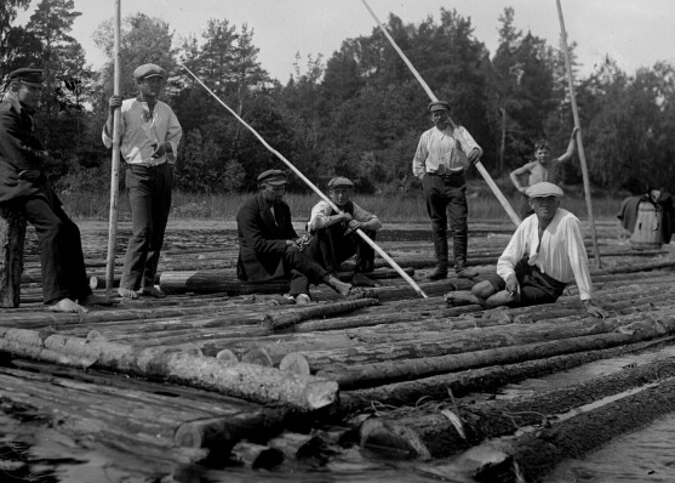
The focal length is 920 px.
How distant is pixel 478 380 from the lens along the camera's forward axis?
15.6ft

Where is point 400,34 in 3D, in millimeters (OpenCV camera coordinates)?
(5189, -17021, 76054)

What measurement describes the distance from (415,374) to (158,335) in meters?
1.56

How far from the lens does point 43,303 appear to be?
6.52 m

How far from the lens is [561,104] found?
7677cm

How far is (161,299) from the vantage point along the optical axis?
704 centimetres

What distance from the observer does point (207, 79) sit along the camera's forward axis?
181ft

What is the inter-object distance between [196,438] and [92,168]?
3603 centimetres

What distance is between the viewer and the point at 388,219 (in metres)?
29.8

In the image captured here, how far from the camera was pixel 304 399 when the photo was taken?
3.82 meters

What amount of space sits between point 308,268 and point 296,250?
0.61ft

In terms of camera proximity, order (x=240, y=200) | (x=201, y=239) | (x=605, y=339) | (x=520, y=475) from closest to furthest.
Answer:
(x=520, y=475) → (x=605, y=339) → (x=201, y=239) → (x=240, y=200)

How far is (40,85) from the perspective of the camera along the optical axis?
6218 mm

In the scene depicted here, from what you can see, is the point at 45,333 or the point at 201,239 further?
the point at 201,239

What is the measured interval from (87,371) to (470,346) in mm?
2089

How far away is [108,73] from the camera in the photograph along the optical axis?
4669cm

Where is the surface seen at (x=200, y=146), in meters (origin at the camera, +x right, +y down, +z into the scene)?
(-6.19, -4.30, 41.59)

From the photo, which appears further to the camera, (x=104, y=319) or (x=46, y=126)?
(x=46, y=126)

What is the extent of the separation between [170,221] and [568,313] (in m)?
20.0

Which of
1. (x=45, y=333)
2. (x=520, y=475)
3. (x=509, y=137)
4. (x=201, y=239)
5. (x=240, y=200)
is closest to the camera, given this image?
(x=520, y=475)

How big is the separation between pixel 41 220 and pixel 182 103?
139ft

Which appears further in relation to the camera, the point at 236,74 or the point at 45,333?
the point at 236,74

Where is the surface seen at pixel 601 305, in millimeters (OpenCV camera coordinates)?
(2107, 507, 7393)
